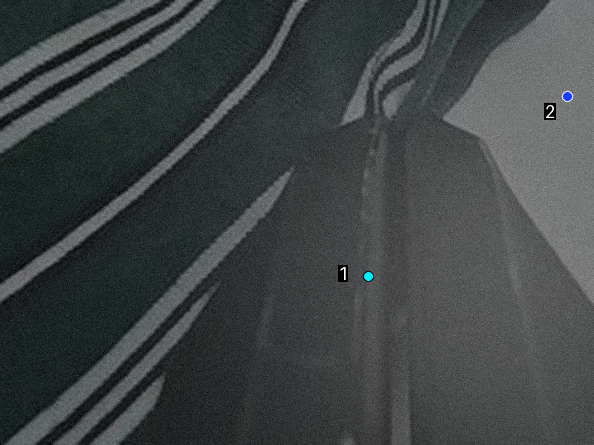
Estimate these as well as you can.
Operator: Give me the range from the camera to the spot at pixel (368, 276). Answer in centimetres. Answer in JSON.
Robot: {"value_cm": 6.5}
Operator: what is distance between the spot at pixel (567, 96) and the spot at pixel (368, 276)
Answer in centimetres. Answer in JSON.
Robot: {"value_cm": 5.5}
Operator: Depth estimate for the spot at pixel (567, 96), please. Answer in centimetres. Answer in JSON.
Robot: {"value_cm": 10.1}
